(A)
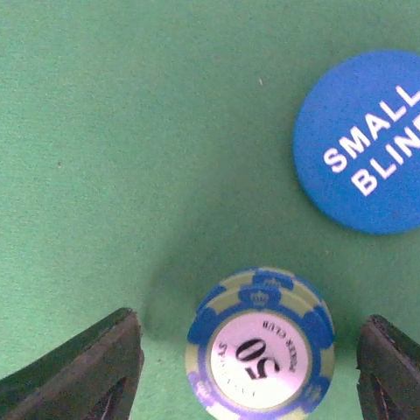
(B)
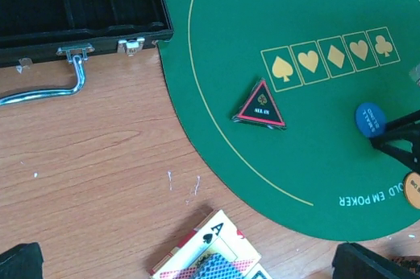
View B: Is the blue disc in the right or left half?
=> right
